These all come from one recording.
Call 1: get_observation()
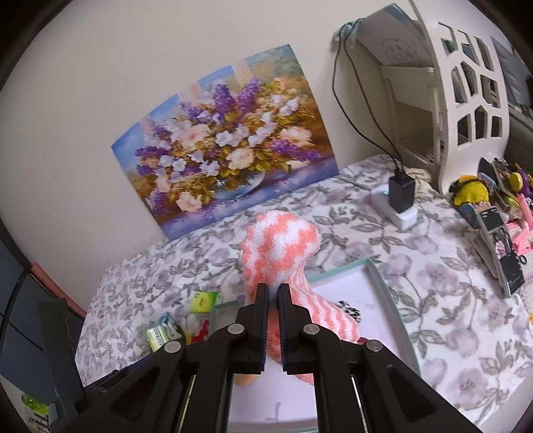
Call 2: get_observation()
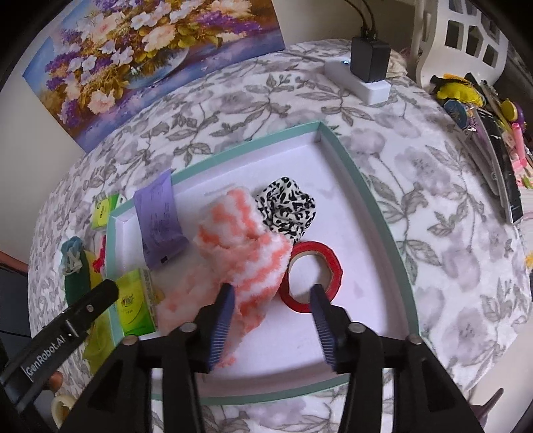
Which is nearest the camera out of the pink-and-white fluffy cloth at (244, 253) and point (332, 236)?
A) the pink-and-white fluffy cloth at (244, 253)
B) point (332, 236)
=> A)
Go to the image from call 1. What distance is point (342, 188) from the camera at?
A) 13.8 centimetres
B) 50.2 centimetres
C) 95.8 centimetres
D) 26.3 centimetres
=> B)
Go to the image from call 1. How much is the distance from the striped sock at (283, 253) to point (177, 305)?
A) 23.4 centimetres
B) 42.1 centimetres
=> B)
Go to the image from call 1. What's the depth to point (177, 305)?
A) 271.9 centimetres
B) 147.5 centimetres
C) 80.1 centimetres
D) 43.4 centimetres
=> D)
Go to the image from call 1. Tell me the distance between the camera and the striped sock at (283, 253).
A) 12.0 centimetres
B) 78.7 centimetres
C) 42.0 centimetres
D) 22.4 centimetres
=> A)
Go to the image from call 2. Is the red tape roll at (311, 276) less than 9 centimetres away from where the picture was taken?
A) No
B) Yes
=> A)
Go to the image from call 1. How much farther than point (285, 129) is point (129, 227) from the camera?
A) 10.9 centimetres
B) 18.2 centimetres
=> B)
